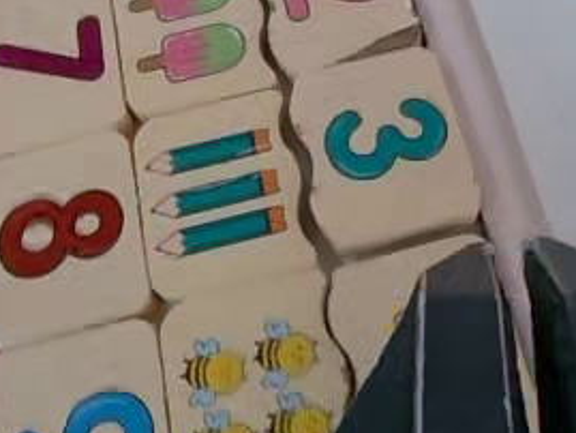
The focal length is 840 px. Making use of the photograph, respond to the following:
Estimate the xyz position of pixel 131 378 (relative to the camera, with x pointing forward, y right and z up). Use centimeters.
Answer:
(13.5, -2.4, -2.5)

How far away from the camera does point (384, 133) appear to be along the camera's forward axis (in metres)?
0.143

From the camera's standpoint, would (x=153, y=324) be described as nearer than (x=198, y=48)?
Yes

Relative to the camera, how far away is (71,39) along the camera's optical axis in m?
0.164

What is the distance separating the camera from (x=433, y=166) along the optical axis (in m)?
0.139

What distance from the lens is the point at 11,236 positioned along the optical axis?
14.9cm

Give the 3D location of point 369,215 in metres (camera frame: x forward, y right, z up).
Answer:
(0.138, 0.014, 0.000)

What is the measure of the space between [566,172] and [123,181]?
7.6 centimetres

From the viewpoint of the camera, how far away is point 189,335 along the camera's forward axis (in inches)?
5.33

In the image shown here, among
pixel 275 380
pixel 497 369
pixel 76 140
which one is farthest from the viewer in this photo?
pixel 76 140

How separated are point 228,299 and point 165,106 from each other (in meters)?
0.039

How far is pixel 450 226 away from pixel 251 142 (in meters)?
0.038

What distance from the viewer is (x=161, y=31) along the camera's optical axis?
161mm

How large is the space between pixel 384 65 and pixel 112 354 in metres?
0.067

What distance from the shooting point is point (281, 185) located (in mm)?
143

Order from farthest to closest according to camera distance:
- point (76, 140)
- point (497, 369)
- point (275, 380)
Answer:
1. point (76, 140)
2. point (275, 380)
3. point (497, 369)

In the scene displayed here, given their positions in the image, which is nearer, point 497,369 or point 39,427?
point 497,369

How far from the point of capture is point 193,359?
13.4 centimetres

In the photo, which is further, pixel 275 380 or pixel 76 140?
pixel 76 140

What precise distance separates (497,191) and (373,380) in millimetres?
72

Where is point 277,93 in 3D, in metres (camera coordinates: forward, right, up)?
(0.151, -0.002, 0.022)

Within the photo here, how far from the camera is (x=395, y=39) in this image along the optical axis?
0.150 metres
